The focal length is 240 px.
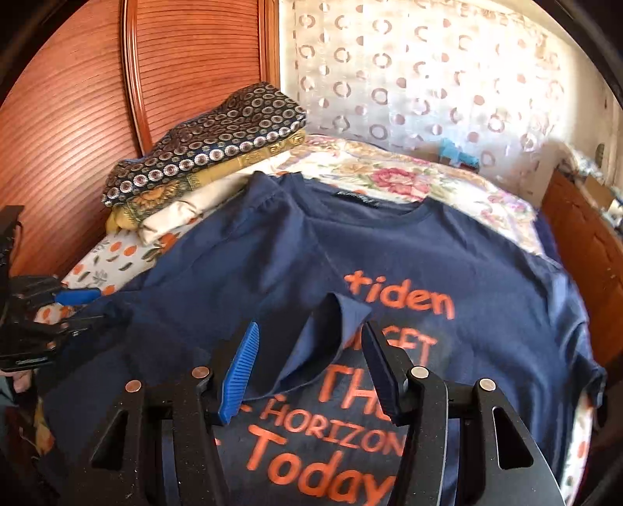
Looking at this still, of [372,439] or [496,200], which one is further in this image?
[496,200]

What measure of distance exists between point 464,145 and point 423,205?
1.699 meters

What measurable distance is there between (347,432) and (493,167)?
1.976 meters

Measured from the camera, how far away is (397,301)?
153 millimetres

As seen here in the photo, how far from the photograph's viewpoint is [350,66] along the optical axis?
1328 millimetres

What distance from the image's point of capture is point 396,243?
7.47 inches

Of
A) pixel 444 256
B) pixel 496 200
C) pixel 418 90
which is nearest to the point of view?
pixel 444 256

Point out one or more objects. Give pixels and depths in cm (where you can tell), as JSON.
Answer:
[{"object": "wooden headboard", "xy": [78, 116]}, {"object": "navy T-shirt", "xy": [447, 265], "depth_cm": 17.2}]

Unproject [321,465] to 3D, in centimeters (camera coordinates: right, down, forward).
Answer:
(0.5, 9.4, 8.5)

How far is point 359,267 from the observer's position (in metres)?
0.174

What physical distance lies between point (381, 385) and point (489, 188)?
4.084 ft

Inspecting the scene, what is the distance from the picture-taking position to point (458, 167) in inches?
52.09

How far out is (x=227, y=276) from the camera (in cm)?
16.8

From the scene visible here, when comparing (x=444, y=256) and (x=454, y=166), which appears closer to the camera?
(x=444, y=256)

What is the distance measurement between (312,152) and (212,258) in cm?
97.3

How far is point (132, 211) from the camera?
0.212 meters

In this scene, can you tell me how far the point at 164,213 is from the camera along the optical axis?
0.732ft

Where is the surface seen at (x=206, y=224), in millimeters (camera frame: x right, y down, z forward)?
(-92, -37, 196)
